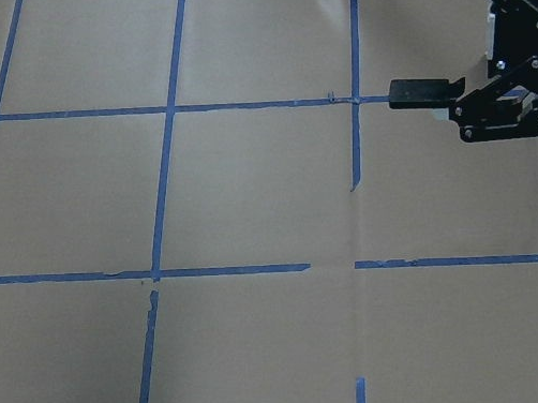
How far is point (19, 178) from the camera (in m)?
0.96
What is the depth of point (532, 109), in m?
0.47
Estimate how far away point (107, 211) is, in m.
0.94
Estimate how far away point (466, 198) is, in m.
0.91
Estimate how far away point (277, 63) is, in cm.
101.3
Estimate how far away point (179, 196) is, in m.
0.94
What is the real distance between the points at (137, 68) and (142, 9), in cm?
10.4
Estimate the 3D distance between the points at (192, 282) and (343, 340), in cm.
19.4
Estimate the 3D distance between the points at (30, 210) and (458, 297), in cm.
54.3
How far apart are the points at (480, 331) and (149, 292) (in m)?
0.39
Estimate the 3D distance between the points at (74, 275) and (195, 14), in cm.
41.6
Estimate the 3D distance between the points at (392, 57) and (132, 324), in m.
0.49
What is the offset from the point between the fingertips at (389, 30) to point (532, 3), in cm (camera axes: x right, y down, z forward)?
7.4, 0.0, -4.4
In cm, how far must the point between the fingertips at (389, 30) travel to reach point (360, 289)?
45.0
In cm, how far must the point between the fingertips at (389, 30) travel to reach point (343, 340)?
45.5
